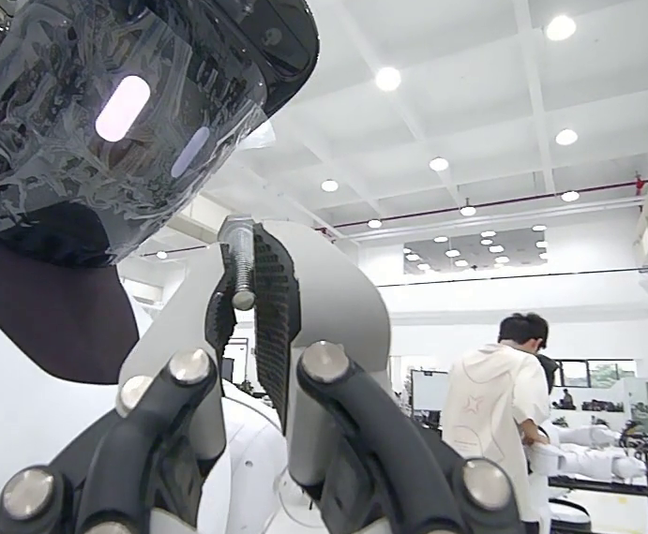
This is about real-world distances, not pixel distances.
* **dist the point at (632, 168) to the point at (548, 95):** 6.0 feet.
* **nearer of the point at (616, 36) and the point at (3, 241):** The point at (3, 241).
* **the point at (632, 168) depth:** 17.8 feet.
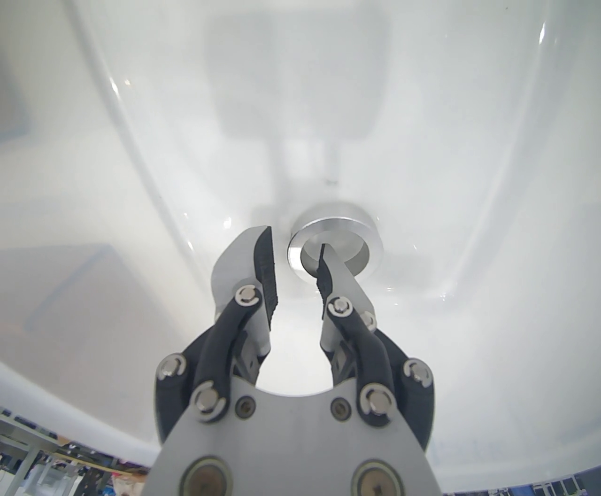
* **dist the point at (196, 92) to the point at (412, 378):** 0.4 feet.
* **nearer of the point at (295, 197) and the point at (146, 231):** The point at (295, 197).
* **the point at (412, 378) depth:** 0.2 feet.
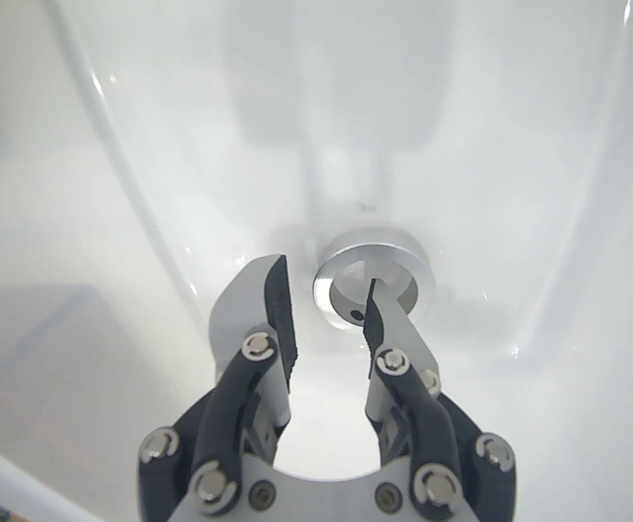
* **dist the point at (358, 315) to the point at (187, 476):** 0.3 feet.
* **nearer of the point at (358, 315) and the point at (187, 476):** The point at (187, 476).
* **the point at (326, 311) depth:** 0.4 feet.
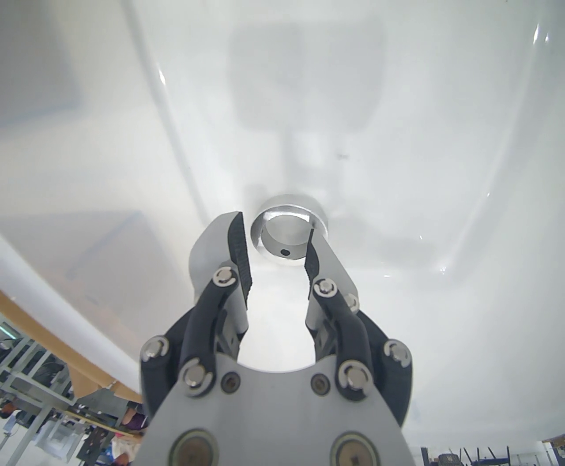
* **dist the point at (451, 90) to the short metal collar located at (291, 208):** 0.3 feet.
* **the point at (336, 84) depth:** 0.3 feet.
